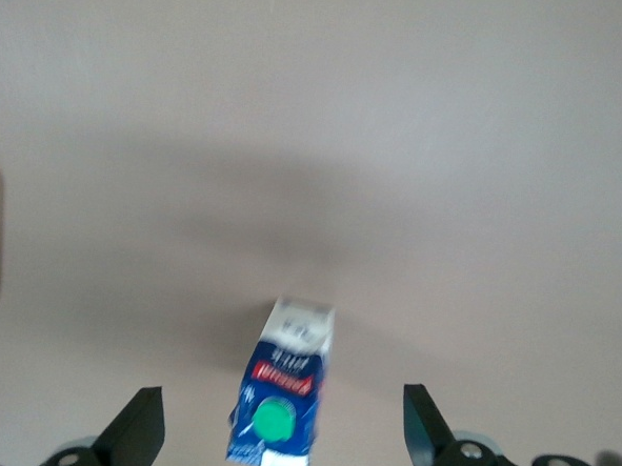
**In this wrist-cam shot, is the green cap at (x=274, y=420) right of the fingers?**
no

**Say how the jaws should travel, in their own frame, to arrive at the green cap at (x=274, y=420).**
left 20 millimetres, then down 121 millimetres, then forward 187 millimetres

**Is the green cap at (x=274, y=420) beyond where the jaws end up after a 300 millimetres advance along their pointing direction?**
no

